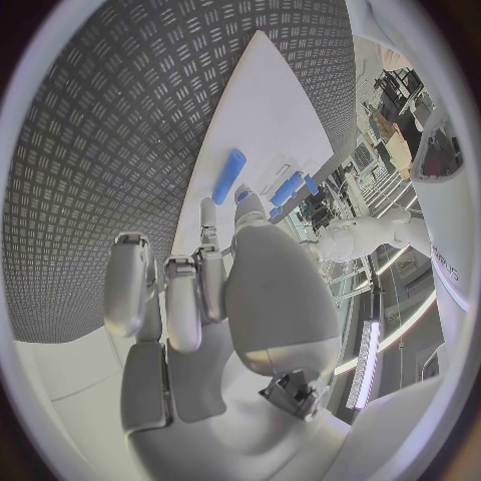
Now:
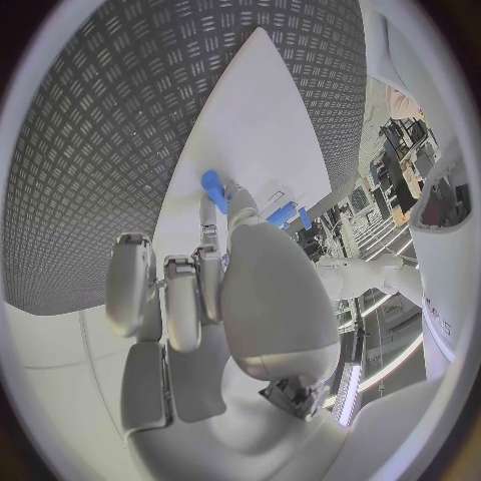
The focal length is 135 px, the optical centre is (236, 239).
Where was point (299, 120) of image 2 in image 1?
[297, 98]
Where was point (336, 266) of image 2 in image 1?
[345, 226]
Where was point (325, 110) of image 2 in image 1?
[319, 84]
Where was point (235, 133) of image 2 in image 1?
[245, 122]
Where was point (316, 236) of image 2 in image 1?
[323, 201]
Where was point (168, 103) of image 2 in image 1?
[187, 109]
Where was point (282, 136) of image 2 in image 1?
[284, 115]
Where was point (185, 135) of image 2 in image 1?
[203, 133]
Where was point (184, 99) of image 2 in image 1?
[200, 103]
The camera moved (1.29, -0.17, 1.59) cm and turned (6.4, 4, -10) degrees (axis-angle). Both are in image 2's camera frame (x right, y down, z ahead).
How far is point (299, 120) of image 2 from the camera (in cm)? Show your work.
Match in image 1: (297, 98)
Lens distortion: too large to triangulate
Estimated depth ≈ 9.1 cm
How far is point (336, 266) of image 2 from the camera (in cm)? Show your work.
Match in image 1: (345, 226)
Lens distortion: too large to triangulate
Estimated depth ≈ 35.9 cm
